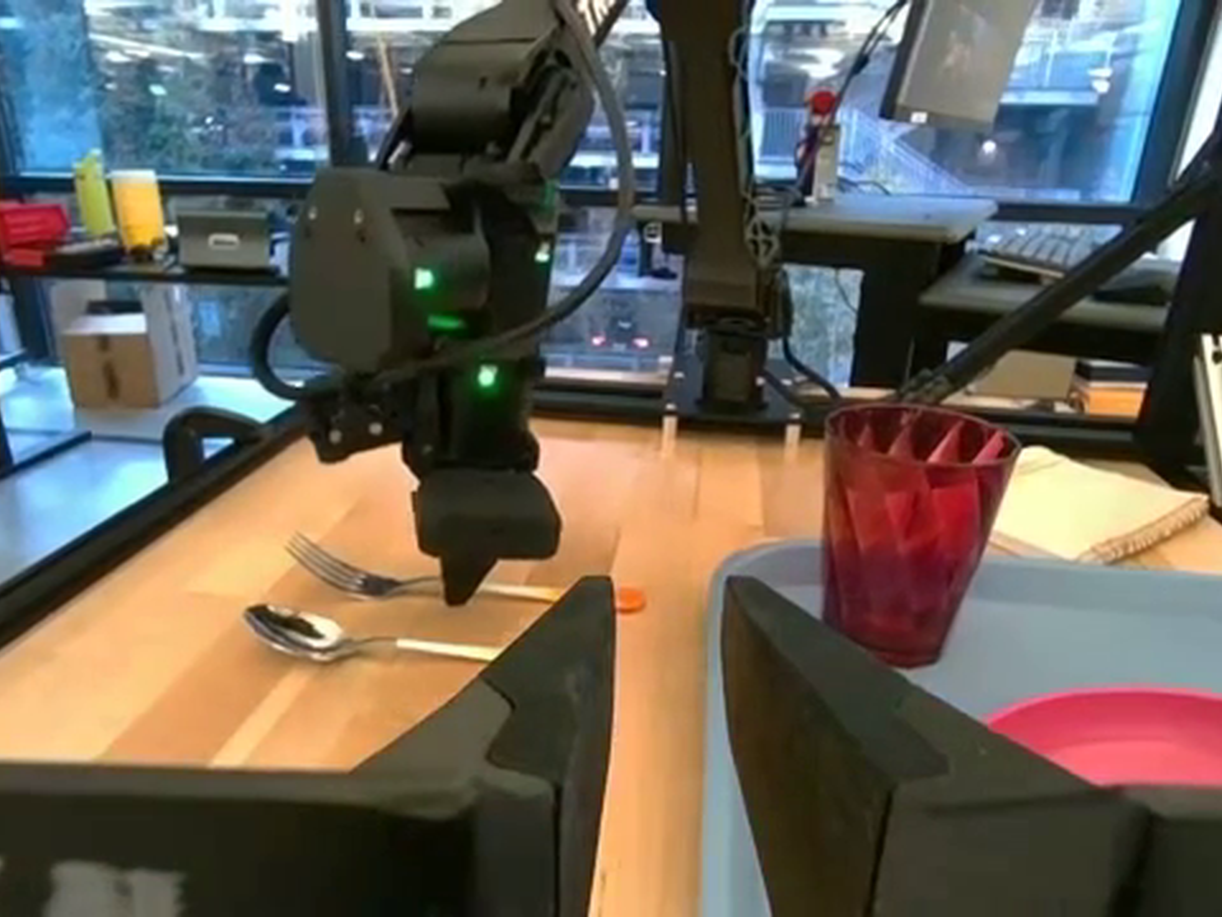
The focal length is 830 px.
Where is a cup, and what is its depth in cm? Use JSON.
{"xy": [922, 467], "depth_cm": 36.8}
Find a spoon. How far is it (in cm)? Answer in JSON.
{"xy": [301, 635], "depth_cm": 41.8}
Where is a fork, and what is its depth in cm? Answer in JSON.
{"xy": [339, 574], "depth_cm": 48.9}
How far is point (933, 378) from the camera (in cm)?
72.0
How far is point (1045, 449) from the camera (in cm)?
68.3
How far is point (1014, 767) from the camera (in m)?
0.059
